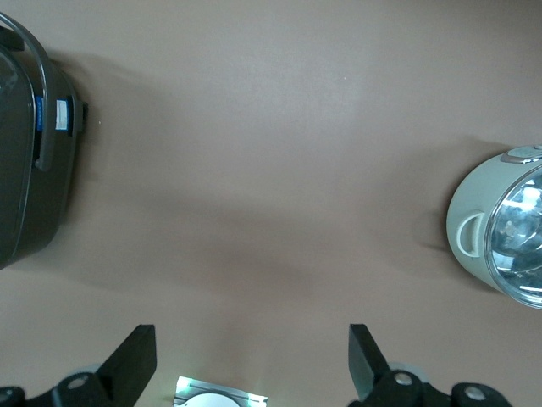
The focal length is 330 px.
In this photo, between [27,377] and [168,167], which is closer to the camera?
[168,167]

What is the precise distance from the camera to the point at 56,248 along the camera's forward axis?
63.0cm

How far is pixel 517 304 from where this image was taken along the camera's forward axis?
0.650 metres

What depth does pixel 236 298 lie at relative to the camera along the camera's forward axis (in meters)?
0.650

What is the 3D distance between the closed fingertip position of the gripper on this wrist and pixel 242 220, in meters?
0.456

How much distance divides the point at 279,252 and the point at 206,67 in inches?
14.03

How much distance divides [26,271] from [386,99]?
756 millimetres

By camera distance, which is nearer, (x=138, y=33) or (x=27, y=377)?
(x=138, y=33)

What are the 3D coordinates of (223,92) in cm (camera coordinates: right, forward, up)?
(-8.6, 56.9, 19.8)

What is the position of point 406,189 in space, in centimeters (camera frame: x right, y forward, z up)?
(24.4, 60.4, 3.3)

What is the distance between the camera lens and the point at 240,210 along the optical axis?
612mm

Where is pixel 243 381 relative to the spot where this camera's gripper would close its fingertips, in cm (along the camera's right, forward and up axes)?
(-5.3, 52.5, -30.7)

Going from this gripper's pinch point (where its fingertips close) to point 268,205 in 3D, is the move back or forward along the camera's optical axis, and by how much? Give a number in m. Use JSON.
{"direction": "forward", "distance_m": 0.446}

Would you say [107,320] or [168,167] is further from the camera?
[107,320]

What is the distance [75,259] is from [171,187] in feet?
0.794

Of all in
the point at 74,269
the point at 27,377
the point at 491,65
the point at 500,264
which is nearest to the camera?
the point at 500,264

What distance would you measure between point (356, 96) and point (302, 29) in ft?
0.470

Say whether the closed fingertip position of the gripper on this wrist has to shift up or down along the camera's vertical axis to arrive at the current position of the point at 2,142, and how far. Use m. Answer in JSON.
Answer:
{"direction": "up", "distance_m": 0.146}

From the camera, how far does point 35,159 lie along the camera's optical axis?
0.460m

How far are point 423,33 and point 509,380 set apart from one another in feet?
2.338

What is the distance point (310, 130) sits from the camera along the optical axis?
0.581m

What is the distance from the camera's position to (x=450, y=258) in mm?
631

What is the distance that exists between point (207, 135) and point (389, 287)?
45.3 cm

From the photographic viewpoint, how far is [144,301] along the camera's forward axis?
652mm

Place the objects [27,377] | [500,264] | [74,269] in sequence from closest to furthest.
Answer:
[500,264], [74,269], [27,377]

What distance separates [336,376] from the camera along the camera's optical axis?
2.249 ft

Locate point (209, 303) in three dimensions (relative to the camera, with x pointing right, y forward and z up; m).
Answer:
(-0.127, 0.652, -0.192)
